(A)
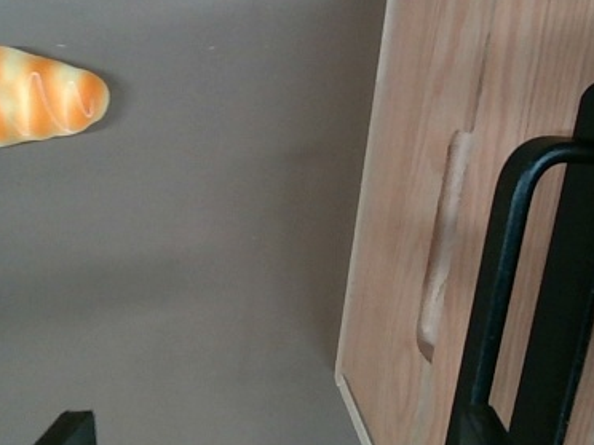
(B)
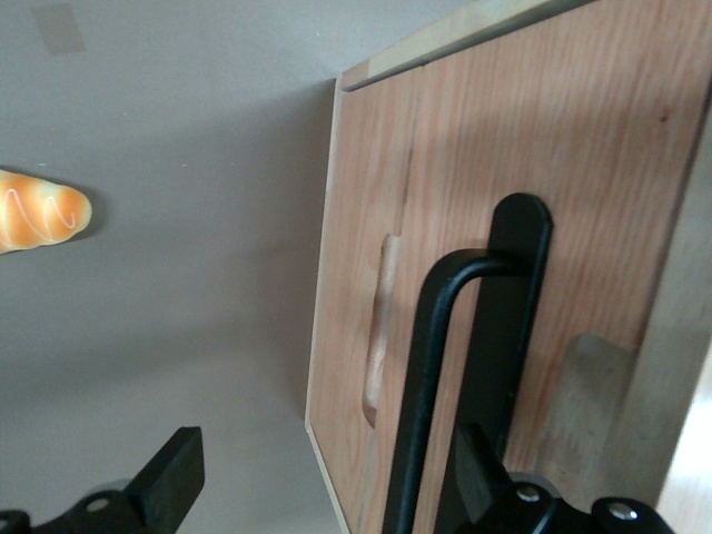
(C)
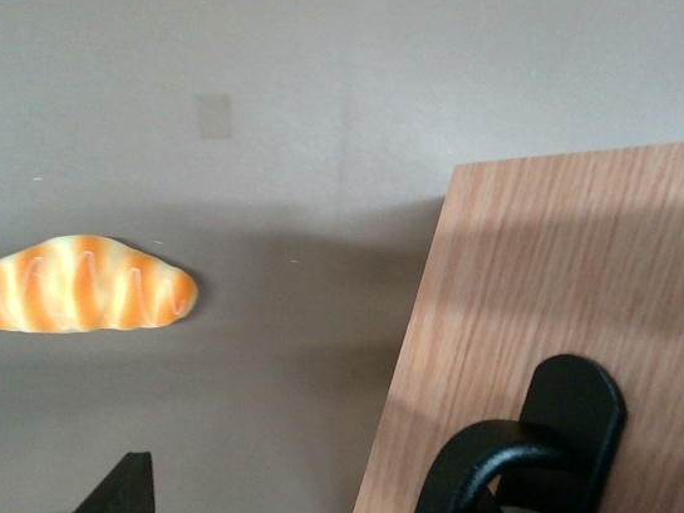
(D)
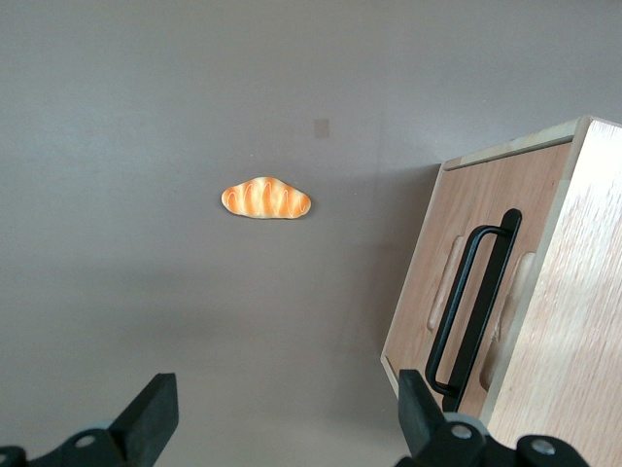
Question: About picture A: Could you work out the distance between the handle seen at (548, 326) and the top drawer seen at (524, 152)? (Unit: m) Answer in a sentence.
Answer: A string stretched from the handle seen at (548, 326) to the top drawer seen at (524, 152) would measure 0.067 meters.

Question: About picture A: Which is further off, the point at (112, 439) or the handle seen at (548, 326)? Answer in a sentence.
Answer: Of the two, the point at (112, 439) and the handle seen at (548, 326), the farther is the point at (112, 439).

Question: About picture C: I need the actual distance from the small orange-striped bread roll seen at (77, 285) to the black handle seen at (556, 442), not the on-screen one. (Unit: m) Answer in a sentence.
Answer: Taking depth into account, the small orange-striped bread roll seen at (77, 285) and the black handle seen at (556, 442) are 0.268 meters apart.

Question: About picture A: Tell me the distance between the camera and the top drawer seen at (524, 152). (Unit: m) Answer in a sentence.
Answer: The distance between the lens and the top drawer seen at (524, 152) is 0.196 meters.

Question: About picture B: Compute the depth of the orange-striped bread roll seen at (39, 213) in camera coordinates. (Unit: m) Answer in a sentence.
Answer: In camera coordinates, the orange-striped bread roll seen at (39, 213) has a depth of 0.295 meters.

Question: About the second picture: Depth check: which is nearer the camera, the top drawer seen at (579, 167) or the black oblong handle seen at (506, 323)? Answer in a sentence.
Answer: Between the top drawer seen at (579, 167) and the black oblong handle seen at (506, 323), the one that comes first in depth is the top drawer.

